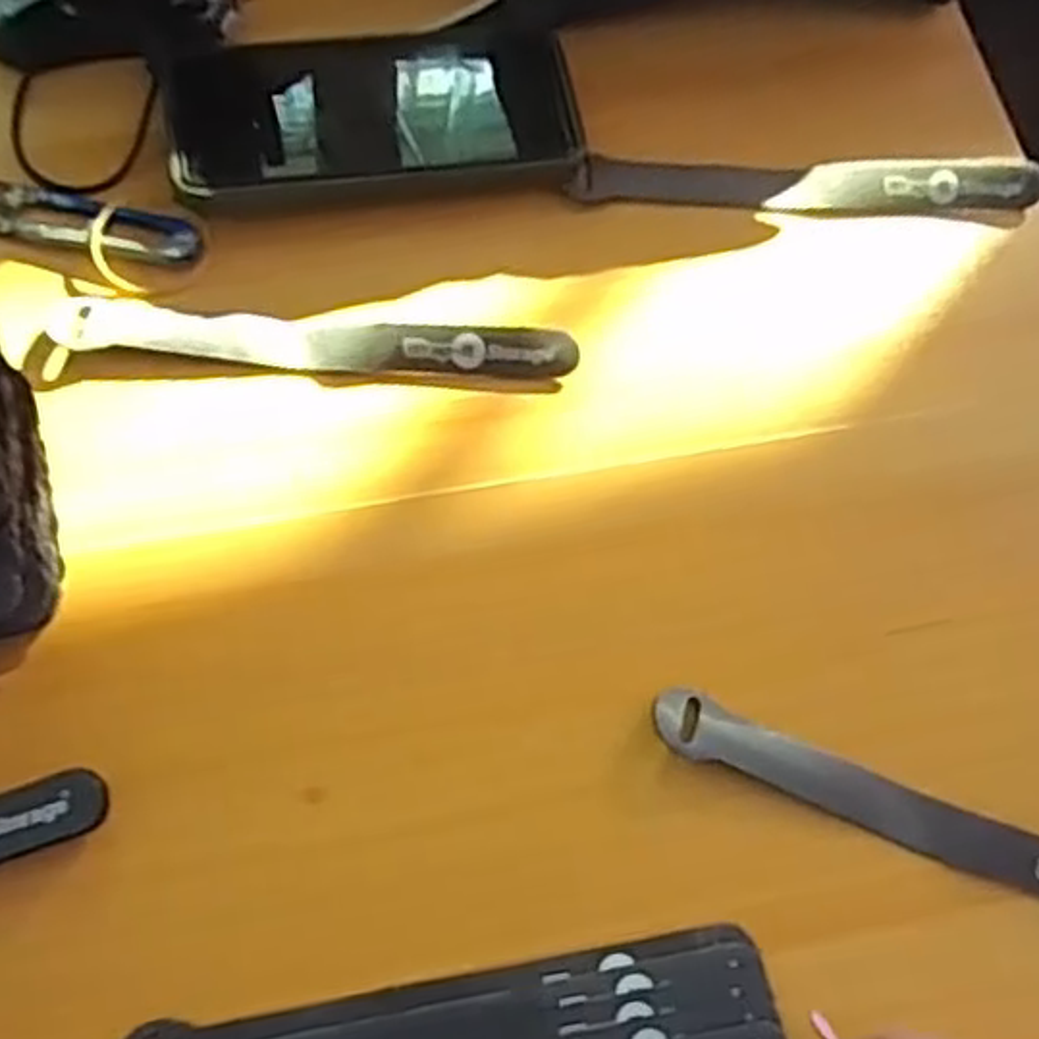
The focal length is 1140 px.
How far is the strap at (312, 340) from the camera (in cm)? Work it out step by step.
Opposite edges: (47, 323), (577, 362)
Real size ~ 20.1 cm
Apparent size = sqrt((577 - 47)**2 + (362 - 323)**2) = 531 px
Distance = focal length * real size / apparent size = 1140 * 20.1 / 531 = 43.2 cm
